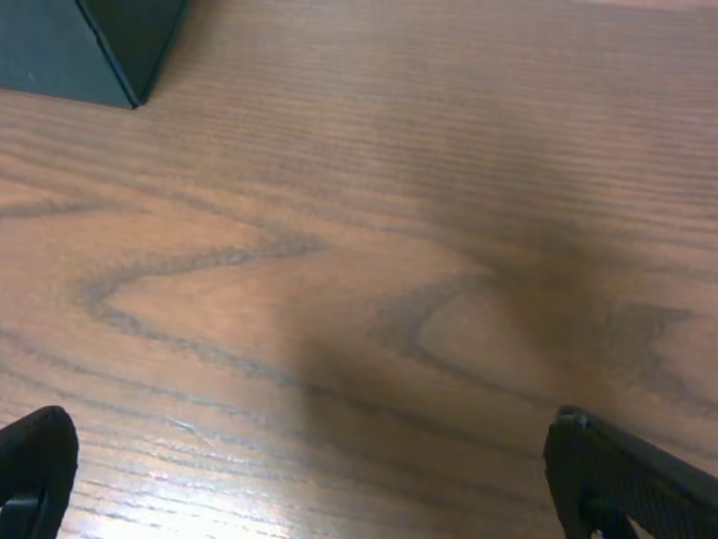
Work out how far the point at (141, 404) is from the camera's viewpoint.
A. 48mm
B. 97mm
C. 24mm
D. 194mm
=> D.
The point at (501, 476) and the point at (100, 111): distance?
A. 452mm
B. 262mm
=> B.
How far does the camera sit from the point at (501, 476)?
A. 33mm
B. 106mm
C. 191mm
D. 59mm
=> C.
